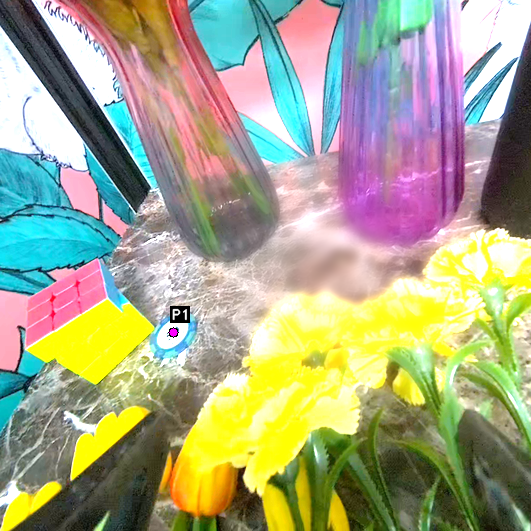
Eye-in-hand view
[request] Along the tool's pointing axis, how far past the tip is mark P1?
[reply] That'd be 13 cm.
